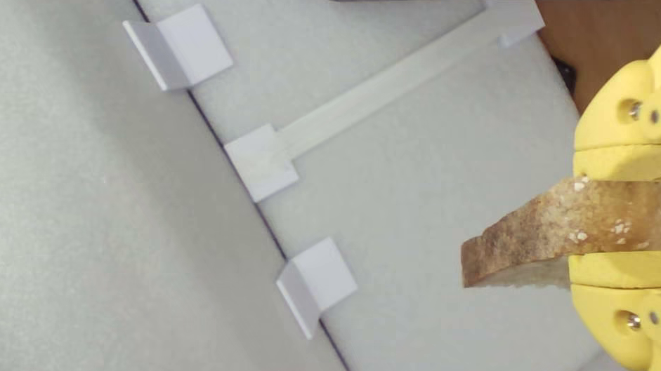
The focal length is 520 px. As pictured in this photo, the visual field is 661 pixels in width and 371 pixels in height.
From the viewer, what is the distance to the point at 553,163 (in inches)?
27.53

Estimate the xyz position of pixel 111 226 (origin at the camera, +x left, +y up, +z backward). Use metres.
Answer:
(0.165, -0.031, -0.378)

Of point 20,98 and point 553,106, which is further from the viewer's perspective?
point 553,106

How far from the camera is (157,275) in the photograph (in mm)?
396

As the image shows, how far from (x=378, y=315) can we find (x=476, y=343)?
0.131m

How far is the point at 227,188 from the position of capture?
52.4 centimetres

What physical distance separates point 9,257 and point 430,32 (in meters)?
0.519

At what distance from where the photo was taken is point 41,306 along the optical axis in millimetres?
316

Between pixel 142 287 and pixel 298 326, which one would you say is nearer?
pixel 142 287

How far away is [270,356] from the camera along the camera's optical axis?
0.470 meters

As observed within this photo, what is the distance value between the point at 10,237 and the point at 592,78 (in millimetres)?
658

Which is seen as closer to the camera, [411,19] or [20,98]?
[20,98]

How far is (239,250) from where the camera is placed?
1.630 ft

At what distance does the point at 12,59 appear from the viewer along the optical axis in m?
0.375

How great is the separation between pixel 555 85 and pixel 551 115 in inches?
1.57

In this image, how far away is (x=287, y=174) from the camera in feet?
1.921

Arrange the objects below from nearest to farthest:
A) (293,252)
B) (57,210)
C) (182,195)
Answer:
(57,210), (182,195), (293,252)

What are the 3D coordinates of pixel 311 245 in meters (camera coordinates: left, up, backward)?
(0.021, -0.068, -0.589)

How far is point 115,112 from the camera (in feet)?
1.404

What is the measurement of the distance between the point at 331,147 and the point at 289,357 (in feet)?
0.793

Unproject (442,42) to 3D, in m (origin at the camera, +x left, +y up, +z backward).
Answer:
(-0.134, 0.172, -0.655)

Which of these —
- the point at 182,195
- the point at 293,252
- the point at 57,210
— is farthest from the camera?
the point at 293,252

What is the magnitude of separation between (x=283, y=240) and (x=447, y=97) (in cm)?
26.8
